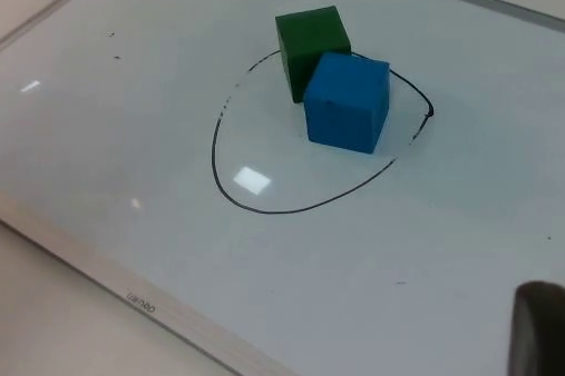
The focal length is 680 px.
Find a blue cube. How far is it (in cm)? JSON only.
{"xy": [346, 99], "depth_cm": 46.2}
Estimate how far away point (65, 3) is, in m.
0.648
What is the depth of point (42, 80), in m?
0.577
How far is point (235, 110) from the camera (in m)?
0.537
